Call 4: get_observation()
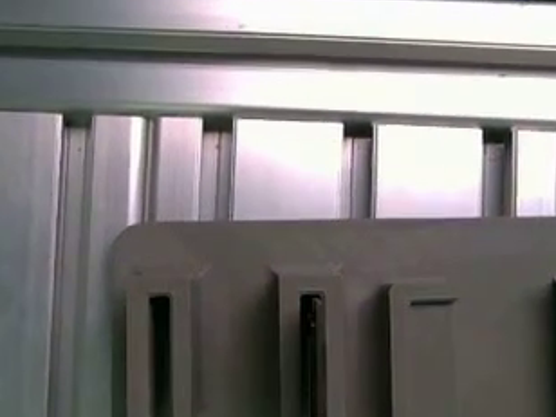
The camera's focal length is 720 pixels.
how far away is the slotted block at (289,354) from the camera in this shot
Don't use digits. Eighteen centimetres
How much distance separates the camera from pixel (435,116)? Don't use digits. Twenty centimetres
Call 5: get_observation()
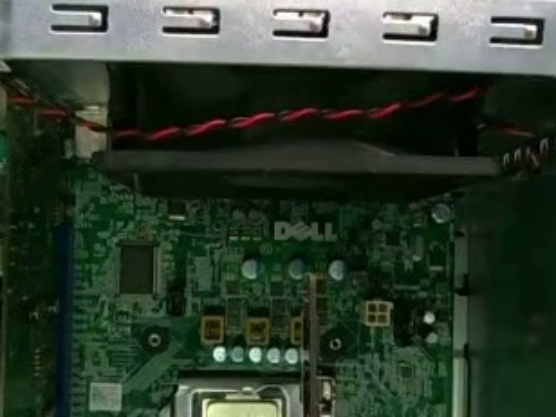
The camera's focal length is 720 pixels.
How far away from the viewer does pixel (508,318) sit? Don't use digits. Twenty-six centimetres
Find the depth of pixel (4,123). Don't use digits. Twenty-three centimetres
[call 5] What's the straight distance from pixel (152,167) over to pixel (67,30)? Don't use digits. Three centimetres
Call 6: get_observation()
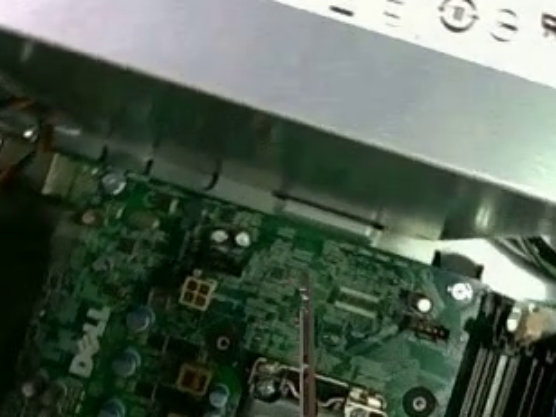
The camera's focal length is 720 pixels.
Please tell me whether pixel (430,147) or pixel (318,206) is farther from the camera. Pixel (318,206)
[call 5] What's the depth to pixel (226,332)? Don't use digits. Thirty centimetres
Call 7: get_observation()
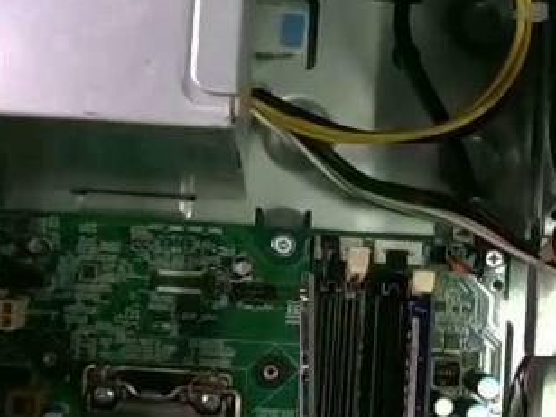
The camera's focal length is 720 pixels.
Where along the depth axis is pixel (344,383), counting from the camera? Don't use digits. Twenty-four centimetres
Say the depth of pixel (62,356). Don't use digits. Twenty-four centimetres
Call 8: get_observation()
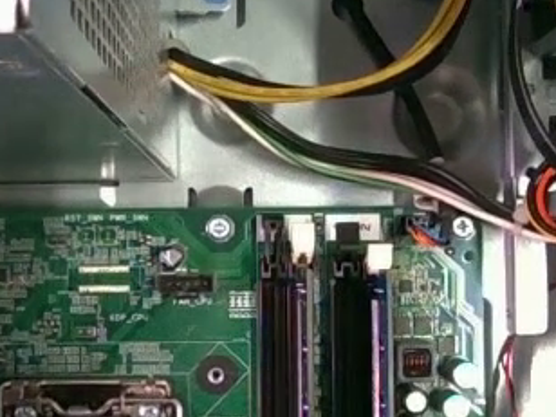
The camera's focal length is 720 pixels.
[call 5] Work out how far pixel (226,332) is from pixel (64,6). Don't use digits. Eighteen centimetres
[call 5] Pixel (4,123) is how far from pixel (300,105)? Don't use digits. Eleven centimetres
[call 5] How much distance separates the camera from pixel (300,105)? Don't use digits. Sixteen centimetres
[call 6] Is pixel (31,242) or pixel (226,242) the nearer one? Pixel (31,242)
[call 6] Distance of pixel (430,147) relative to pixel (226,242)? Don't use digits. Fifteen centimetres
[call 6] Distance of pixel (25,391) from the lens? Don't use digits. Twenty-five centimetres
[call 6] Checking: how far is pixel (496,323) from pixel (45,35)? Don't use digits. Nineteen centimetres
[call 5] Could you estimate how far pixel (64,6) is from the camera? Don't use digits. Fourteen centimetres
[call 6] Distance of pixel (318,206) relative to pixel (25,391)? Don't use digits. Thirteen centimetres
